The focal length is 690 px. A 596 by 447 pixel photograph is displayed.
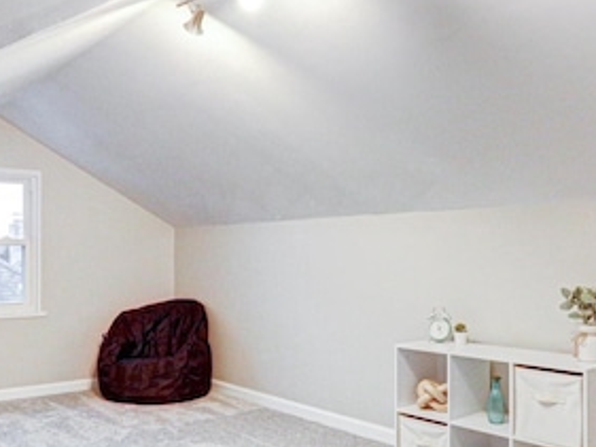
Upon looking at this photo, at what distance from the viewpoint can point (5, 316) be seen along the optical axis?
544cm

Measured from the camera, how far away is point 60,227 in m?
5.76

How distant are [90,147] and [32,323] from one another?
5.07ft

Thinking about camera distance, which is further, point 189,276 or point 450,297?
point 189,276

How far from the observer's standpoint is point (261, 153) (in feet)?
13.9

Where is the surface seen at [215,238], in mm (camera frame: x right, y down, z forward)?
(-709, 134, 5824)

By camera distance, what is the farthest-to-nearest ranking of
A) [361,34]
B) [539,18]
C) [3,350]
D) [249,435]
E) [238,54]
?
[3,350]
[249,435]
[238,54]
[361,34]
[539,18]

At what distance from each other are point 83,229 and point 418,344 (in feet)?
11.1

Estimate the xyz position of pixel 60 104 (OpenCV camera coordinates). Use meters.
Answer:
(-1.65, -0.82, 4.79)

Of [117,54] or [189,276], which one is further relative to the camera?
[189,276]

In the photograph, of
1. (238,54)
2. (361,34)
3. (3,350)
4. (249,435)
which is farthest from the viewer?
(3,350)

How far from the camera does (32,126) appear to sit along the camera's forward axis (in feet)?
17.6

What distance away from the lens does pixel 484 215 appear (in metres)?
3.74

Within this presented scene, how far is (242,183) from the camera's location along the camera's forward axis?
4.77m

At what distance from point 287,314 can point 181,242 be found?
1.67 metres

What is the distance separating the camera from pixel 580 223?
130 inches

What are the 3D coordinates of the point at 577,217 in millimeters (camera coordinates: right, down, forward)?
(1326, -23, 3319)

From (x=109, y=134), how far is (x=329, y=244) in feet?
5.80

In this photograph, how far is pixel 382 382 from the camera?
4.28 m

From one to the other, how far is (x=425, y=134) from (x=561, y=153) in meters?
0.61

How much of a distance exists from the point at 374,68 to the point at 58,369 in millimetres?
4036

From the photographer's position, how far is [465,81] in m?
2.82

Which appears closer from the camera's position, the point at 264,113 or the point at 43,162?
the point at 264,113
